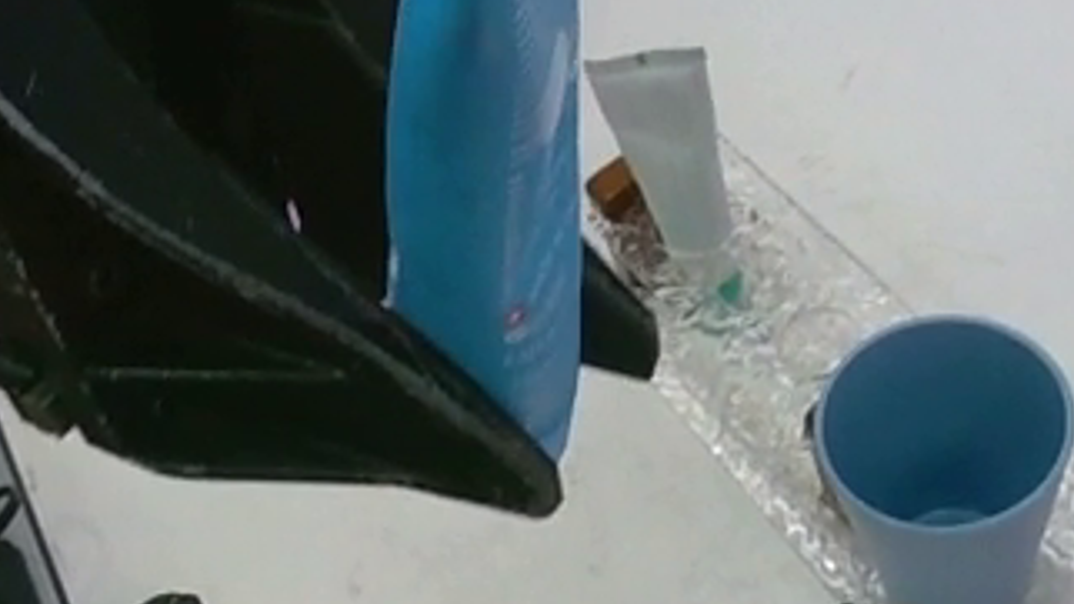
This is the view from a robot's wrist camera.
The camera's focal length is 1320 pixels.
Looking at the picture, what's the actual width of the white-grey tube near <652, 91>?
Approximately 0.040 metres
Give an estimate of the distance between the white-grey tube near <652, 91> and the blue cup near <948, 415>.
Approximately 0.175 metres
